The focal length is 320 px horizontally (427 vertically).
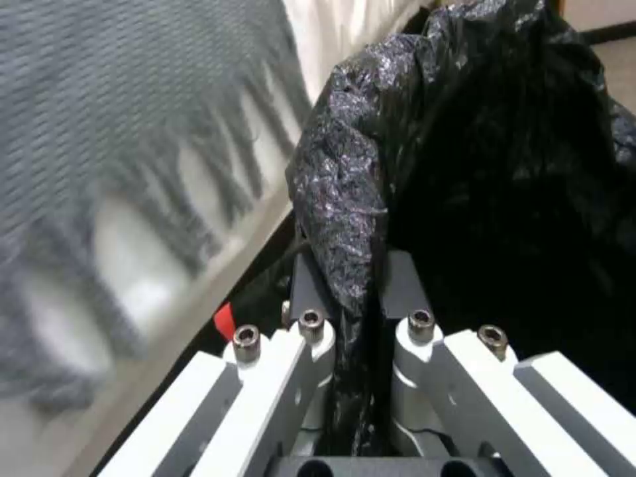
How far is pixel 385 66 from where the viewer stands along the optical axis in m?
0.12

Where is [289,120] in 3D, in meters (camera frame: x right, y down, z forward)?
(-0.038, -0.115, 0.407)

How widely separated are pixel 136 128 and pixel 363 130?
217 mm

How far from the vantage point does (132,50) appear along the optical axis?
0.26m

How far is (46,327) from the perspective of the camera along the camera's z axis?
194 mm

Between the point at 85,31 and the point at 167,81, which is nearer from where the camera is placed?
the point at 85,31

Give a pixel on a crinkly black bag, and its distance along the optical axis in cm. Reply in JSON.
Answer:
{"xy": [345, 172], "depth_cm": 11.1}

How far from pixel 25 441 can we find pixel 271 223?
0.27m

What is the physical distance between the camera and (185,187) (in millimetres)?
285

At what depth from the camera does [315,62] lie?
1.537ft

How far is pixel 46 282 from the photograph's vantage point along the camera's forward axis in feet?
0.65

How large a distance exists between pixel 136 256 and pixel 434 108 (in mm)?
225

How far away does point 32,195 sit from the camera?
202mm

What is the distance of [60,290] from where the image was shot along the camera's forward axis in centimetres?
20.4

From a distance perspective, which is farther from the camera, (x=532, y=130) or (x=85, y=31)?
(x=85, y=31)

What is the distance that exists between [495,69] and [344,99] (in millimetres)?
85

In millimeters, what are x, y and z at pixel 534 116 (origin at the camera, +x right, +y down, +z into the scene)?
(111, -49, 167)

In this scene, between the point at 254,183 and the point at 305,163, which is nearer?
the point at 305,163
